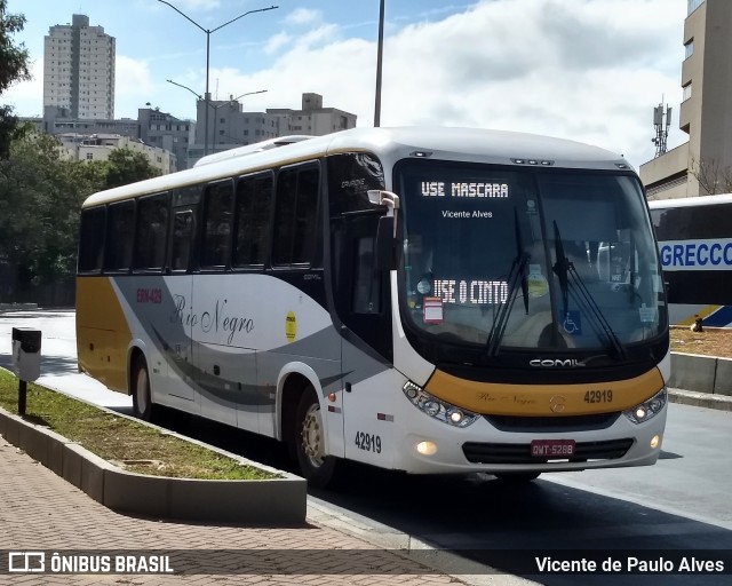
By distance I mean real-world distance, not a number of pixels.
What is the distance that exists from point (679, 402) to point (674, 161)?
49.9 m

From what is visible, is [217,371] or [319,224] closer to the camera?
[319,224]

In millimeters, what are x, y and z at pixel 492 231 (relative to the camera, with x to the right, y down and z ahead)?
(983, -476, 9828)

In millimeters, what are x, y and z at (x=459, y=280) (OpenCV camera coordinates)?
(711, -92, 9633)

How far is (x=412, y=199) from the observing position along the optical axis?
32.4 ft

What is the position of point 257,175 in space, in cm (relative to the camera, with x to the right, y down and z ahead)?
(-110, -120, 1288)

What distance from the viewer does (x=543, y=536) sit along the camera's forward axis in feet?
30.5

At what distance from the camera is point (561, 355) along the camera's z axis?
9.61m

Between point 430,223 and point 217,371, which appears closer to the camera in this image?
point 430,223

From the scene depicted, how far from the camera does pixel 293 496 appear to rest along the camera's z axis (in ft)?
29.4

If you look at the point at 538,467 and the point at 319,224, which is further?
the point at 319,224

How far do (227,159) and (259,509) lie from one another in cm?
642

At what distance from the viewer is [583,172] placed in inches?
408

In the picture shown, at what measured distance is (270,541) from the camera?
8.22 metres

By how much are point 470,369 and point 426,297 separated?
66 centimetres

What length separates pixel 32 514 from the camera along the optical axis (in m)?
8.85

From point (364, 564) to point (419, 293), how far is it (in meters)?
2.65

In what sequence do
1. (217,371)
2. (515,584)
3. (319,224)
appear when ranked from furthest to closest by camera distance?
(217,371) → (319,224) → (515,584)

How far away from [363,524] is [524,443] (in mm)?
1362

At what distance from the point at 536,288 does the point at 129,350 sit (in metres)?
8.45

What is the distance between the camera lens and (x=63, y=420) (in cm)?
1338

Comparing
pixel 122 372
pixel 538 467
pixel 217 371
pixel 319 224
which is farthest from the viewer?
pixel 122 372

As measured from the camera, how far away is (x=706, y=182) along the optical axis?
5575 centimetres
